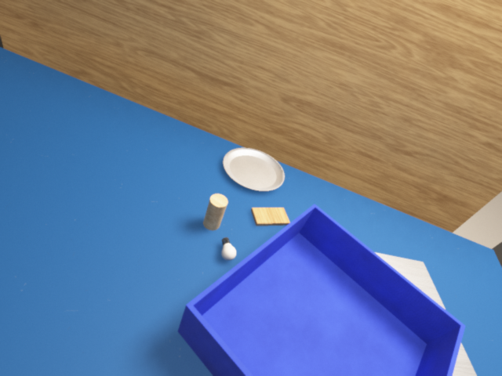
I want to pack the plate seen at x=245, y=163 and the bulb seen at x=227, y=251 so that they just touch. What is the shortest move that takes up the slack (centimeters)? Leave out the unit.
13.4
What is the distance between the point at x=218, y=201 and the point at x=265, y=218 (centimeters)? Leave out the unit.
11.3
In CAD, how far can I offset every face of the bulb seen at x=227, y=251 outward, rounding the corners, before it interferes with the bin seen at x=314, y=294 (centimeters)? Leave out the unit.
2.8
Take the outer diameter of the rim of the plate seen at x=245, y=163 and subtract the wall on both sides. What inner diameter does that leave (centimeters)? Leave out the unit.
13.0
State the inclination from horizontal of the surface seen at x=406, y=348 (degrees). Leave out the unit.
0
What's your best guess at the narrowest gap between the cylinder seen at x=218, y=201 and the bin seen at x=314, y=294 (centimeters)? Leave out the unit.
8.8
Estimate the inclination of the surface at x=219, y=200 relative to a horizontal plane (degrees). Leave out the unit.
0
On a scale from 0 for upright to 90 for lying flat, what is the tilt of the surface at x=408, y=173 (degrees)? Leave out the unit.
0
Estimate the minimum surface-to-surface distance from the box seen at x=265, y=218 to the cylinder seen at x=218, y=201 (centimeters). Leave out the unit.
6.5
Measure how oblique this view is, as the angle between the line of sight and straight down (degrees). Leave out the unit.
49
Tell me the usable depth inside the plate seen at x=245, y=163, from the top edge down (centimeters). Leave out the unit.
0.8
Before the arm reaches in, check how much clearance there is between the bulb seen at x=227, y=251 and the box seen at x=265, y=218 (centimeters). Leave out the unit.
6.9
